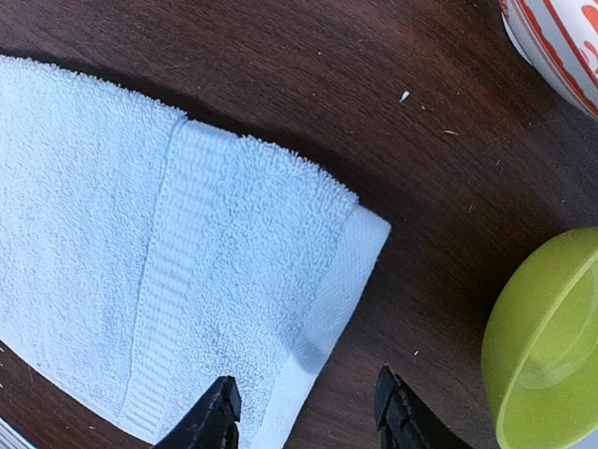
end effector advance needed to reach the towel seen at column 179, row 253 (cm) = 4.0
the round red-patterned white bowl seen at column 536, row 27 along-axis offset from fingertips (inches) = 0.6
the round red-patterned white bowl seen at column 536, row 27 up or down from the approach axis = up
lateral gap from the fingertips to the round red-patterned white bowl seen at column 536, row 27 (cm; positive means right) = 6.4
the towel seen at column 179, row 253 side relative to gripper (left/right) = left
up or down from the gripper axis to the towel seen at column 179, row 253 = up
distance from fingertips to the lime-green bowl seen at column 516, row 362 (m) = 0.068
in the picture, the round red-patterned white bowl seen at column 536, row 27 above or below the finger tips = above
